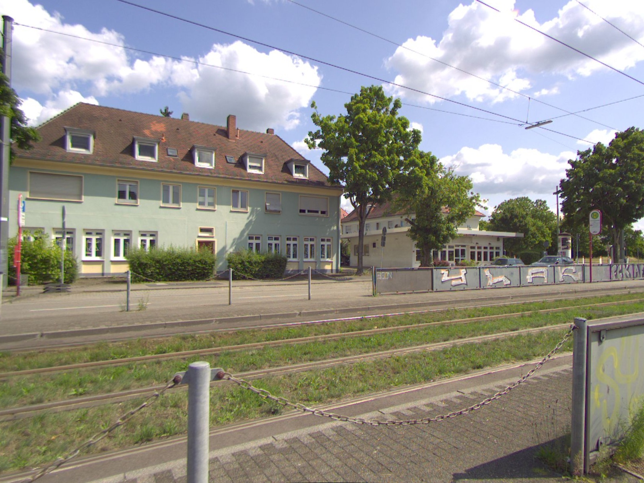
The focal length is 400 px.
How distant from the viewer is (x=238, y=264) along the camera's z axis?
22.8 m

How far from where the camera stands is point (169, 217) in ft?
81.4

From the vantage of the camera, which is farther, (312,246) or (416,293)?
(312,246)

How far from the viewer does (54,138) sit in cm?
2350

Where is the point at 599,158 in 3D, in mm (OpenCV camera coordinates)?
(28348, -8095, 39643)

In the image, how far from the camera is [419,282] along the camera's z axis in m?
14.0

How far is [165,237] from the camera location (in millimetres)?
24713

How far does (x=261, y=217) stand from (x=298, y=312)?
61.4ft

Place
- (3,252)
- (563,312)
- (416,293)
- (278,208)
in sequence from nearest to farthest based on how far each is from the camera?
(563,312)
(416,293)
(3,252)
(278,208)

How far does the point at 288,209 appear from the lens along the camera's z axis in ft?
93.8

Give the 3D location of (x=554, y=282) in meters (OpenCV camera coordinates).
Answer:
(10.40, 1.77, 17.39)

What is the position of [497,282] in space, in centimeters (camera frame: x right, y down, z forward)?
(720, 161, 1600)

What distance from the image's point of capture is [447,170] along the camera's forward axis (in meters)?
31.2

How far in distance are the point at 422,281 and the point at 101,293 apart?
1241 cm

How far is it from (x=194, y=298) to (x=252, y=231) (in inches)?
521

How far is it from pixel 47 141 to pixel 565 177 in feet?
156

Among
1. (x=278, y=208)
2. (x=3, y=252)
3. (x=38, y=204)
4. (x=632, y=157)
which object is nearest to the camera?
(x=3, y=252)

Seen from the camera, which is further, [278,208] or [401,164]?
[278,208]

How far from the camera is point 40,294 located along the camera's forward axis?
584 inches

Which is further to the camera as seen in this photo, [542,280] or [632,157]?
[632,157]

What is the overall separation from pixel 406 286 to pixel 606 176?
3397cm

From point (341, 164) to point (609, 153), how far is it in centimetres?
3013

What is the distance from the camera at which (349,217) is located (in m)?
62.0
